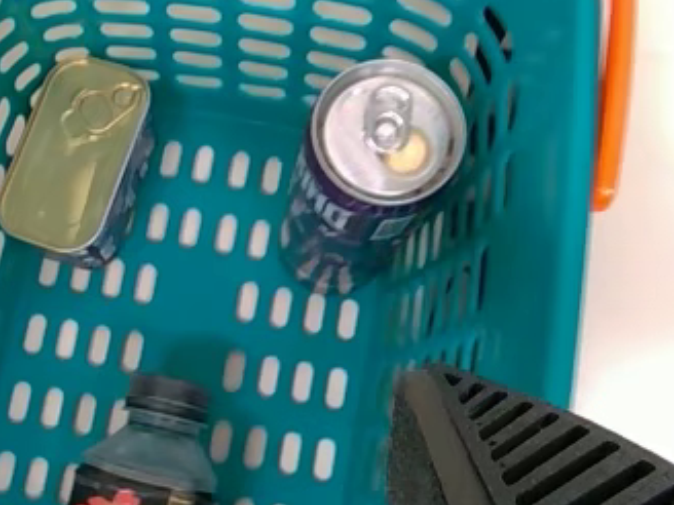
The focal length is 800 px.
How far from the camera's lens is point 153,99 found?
1.427ft

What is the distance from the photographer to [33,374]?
1.322 ft

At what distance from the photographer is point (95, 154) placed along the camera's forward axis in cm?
38.3

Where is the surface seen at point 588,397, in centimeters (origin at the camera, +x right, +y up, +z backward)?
(8.7, -5.1, -29.3)

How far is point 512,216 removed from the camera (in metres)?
0.269

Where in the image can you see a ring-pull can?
[385, 142]

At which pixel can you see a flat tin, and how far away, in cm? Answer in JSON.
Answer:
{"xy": [75, 154], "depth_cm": 38.2}

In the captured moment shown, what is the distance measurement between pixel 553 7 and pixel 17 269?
28.6 centimetres

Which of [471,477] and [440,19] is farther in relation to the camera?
[440,19]

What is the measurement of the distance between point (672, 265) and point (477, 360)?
0.283ft

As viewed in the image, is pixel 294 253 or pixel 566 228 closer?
pixel 566 228

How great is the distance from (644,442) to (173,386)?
0.626 ft

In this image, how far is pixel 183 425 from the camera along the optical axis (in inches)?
14.04

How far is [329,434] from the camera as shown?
1.347ft

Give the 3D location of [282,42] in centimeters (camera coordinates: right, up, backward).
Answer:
(-2.6, 9.8, -38.3)

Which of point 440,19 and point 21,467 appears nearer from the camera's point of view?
point 440,19

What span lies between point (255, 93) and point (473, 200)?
0.529 ft

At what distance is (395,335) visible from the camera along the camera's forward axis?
1.245 ft

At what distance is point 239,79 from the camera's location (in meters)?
0.413
